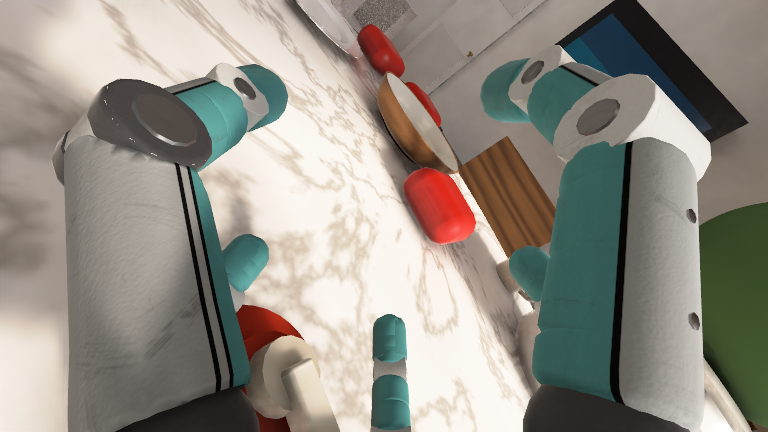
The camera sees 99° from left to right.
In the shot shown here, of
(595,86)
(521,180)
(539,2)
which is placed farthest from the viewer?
(539,2)

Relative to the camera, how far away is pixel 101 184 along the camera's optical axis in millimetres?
46

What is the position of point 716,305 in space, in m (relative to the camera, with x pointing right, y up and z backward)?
(0.424, -0.114, -0.420)

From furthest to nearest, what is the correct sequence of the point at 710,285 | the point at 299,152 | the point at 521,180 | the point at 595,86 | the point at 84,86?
the point at 521,180
the point at 710,285
the point at 299,152
the point at 84,86
the point at 595,86

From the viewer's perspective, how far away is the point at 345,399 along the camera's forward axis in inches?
9.16

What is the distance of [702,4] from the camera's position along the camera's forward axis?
96.39 inches

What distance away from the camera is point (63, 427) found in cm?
12.3

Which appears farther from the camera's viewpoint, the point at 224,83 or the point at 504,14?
the point at 504,14

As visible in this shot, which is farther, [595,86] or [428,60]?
[428,60]

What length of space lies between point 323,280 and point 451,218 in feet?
0.867

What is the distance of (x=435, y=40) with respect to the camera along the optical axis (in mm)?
3419

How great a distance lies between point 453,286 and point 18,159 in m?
0.473

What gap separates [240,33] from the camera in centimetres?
39.6

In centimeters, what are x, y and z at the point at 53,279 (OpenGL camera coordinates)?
(-14.3, -2.8, -14.3)

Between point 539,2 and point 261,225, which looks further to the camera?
point 539,2

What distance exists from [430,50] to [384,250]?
356.0 centimetres

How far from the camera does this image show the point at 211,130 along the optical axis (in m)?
0.068

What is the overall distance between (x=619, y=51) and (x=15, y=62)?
11.122 feet

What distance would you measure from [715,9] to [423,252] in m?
3.435

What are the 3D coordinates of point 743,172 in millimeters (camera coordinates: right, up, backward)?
(2543, 308, -2327)

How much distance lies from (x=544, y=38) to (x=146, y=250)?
363.6cm

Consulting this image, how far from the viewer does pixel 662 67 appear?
247.1 centimetres

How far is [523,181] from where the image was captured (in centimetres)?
139.7
